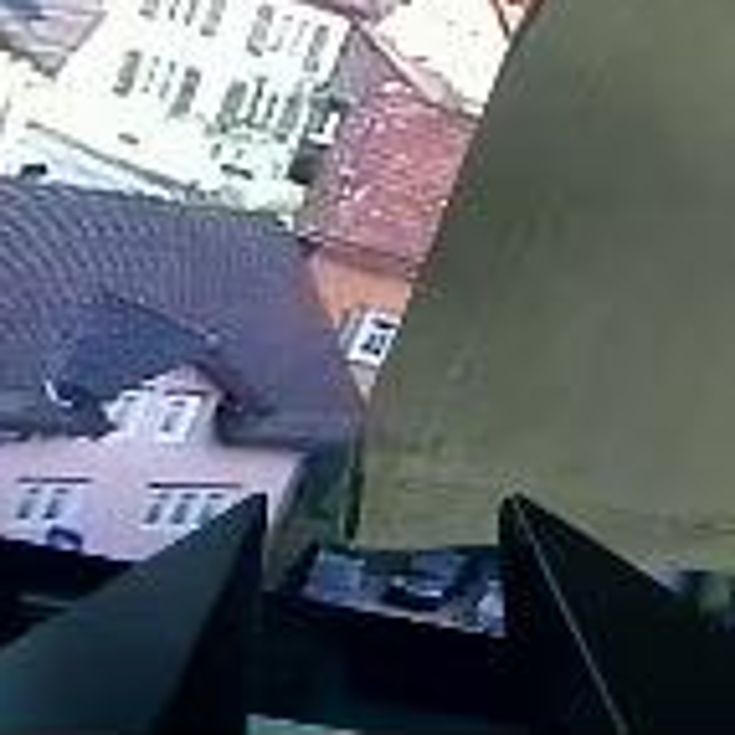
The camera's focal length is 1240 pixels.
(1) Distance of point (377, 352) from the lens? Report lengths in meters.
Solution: 0.287 m
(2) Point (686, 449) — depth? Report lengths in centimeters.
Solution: 31.6 cm
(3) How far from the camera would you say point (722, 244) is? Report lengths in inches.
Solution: 11.5 in
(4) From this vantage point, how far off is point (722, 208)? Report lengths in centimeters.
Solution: 28.8 cm
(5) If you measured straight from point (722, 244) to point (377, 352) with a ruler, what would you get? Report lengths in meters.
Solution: 0.086 m
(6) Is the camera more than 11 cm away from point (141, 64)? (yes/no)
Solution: Yes
